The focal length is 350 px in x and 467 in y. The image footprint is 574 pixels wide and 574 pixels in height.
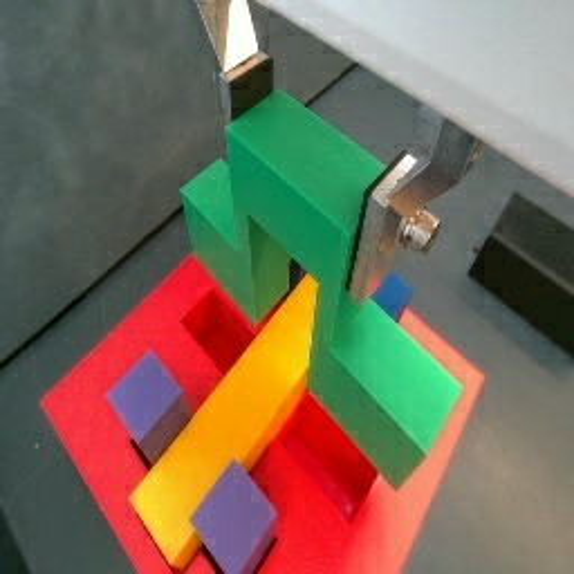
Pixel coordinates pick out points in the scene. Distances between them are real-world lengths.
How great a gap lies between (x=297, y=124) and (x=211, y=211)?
7.7 centimetres

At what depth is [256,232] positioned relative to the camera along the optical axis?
6.97 inches

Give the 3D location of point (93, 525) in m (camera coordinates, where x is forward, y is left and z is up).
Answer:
(0.258, 0.139, -0.131)

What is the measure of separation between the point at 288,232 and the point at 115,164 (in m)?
0.281

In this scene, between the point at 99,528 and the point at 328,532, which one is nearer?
the point at 328,532

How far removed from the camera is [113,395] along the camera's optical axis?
0.623 ft

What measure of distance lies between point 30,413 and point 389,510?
29.0cm

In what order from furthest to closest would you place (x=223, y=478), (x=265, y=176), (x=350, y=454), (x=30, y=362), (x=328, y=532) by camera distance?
(x=30, y=362), (x=350, y=454), (x=328, y=532), (x=223, y=478), (x=265, y=176)

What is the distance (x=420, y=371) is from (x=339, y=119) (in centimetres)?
39.2

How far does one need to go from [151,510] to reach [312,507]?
0.096 metres

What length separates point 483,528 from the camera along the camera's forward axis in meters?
0.266

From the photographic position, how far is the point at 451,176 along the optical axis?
0.094 metres

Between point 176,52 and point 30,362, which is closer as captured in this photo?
point 30,362

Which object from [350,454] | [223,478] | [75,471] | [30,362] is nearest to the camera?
[223,478]

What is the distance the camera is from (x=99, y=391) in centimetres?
24.8

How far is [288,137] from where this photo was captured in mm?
142

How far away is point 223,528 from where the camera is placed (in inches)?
6.45

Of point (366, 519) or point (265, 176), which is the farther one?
point (366, 519)

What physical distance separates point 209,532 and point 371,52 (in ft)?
0.527

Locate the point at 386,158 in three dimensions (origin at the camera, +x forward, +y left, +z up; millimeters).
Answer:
(459, -140, 129)

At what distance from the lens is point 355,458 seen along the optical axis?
24.5 cm

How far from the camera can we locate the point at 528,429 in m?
0.302

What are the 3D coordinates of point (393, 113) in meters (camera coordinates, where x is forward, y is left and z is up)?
(0.506, -0.164, 0.192)
